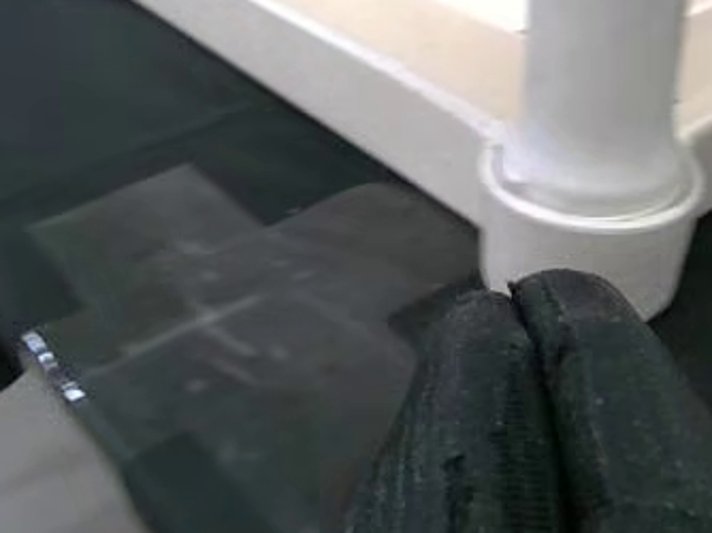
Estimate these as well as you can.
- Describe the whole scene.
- A pair of dark, ribbed gripper fingers reaches in from the bottom right, close to a white cylindrical post with a wider collar at its base. A pale ledge or frame runs diagonally across the top, beside a dark surface with lighter grey patches. A light grey shape with a small strip of bright marks is partly visible at the lower left, and the picture is rather blurry.
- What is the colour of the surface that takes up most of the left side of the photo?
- Dark grey or black
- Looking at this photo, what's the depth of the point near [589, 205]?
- 17.8cm
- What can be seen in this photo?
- Two dark ribbed gripper fingers, a white cylindrical post with a wider base, a pale ledge or frame, a dark surface with greyish patches, and a light grey shape at the lower left edge.
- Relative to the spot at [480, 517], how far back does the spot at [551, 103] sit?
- 11.3cm
